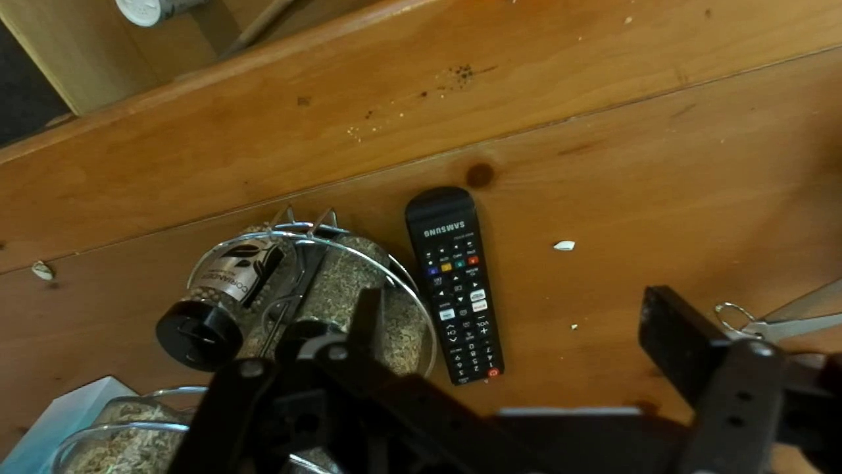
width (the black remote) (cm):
4.2
